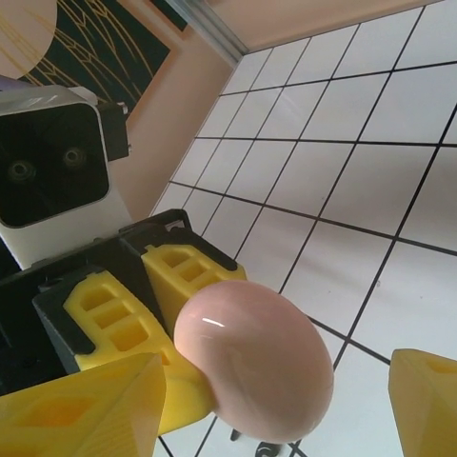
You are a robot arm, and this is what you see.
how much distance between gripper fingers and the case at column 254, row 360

about 6 millimeters

